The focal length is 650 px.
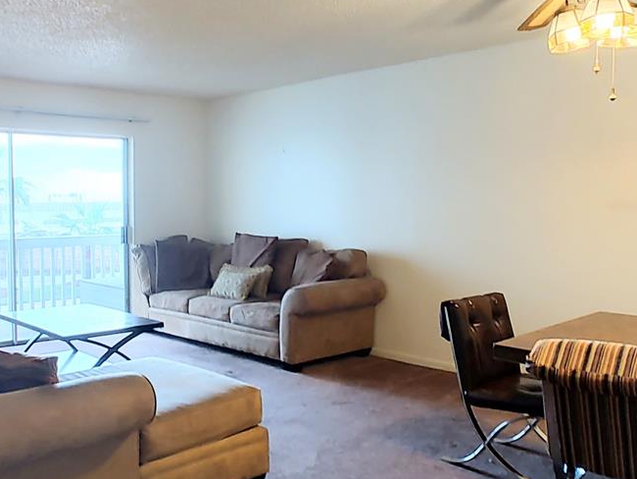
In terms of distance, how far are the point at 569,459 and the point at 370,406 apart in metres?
1.77

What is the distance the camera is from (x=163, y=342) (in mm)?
5878

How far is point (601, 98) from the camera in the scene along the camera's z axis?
4.32 meters

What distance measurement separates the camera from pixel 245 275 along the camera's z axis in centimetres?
570

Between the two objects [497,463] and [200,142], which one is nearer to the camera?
[497,463]

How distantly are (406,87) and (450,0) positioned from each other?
170 centimetres

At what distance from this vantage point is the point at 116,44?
14.2 feet

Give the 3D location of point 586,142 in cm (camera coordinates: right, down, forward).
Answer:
(171, -62, 438)

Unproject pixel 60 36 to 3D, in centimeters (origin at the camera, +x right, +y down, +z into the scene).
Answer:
(-167, -131, 406)

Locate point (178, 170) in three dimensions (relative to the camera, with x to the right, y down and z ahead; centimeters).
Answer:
(-150, -74, 685)

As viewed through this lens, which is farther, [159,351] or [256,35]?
[159,351]

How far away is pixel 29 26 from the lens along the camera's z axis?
3778mm

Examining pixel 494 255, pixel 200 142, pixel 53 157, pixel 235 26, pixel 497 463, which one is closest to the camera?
pixel 497 463

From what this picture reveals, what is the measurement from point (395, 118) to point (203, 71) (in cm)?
162

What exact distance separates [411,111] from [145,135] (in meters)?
2.81

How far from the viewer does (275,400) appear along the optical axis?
13.9 feet

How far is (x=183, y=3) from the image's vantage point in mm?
3429

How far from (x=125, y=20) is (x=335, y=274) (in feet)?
8.45

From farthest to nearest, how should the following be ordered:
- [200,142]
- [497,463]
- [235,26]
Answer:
[200,142] → [235,26] → [497,463]

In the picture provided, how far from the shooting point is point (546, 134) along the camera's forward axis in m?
4.55

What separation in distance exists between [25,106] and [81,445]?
4.31 metres

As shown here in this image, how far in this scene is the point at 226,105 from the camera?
680 cm
